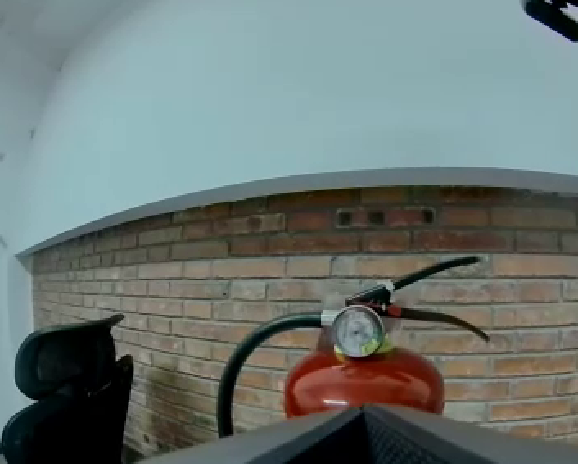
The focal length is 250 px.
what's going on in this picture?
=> a red fire extinguisher with a gauge and hose stands in front of a brick wall, with a black chair off to the left.
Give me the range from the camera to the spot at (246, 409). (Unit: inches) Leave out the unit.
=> 23
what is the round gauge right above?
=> it's right above the red body of the fire extinguisher.
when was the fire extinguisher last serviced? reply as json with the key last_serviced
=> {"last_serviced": "can't tell from the photo"}
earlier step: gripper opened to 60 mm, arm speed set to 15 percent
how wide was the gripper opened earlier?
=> 60 mm
